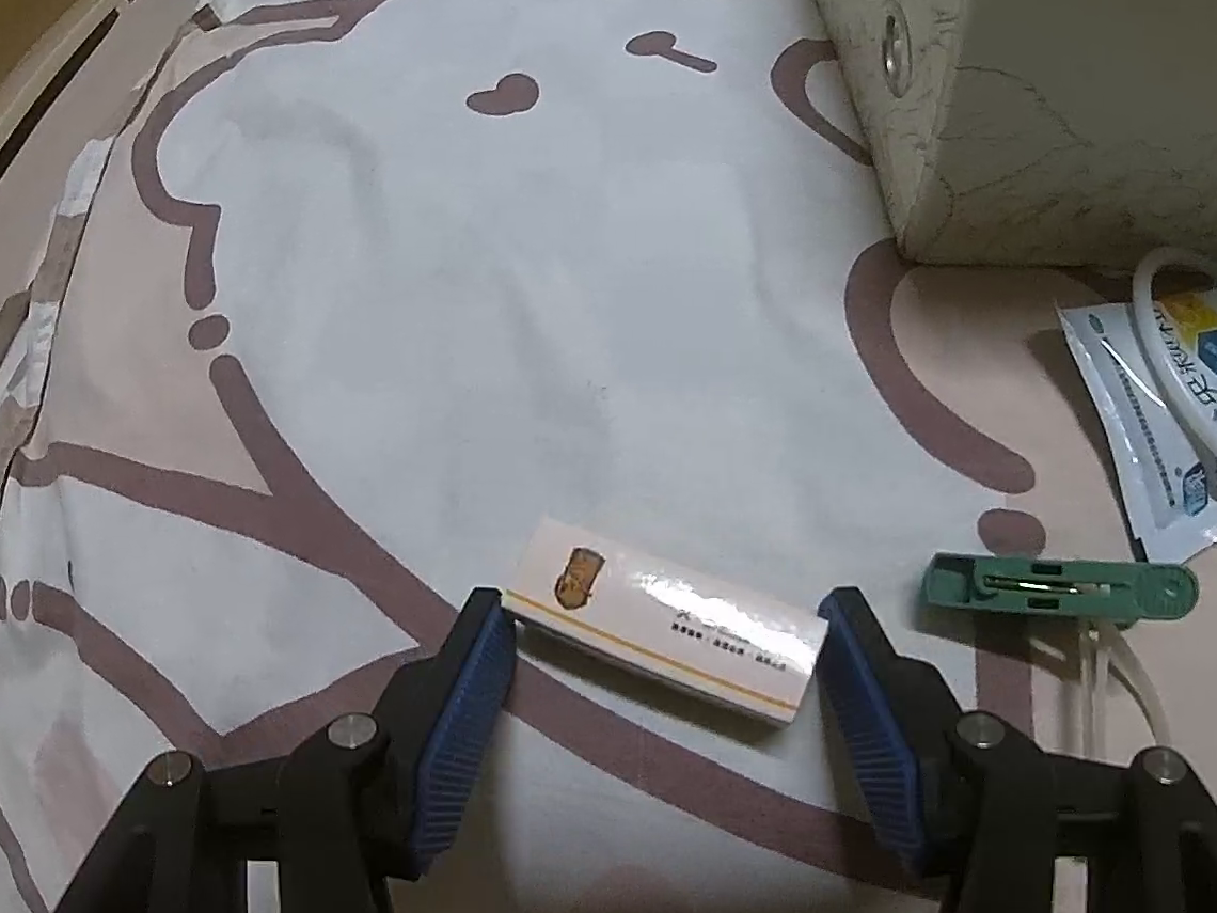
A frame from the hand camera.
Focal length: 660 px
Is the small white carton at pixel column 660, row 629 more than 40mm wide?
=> No.
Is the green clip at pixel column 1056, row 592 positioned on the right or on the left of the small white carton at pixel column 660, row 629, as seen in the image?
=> Right.
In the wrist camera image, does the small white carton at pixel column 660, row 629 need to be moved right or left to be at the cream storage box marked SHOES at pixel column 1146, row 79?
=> Right.
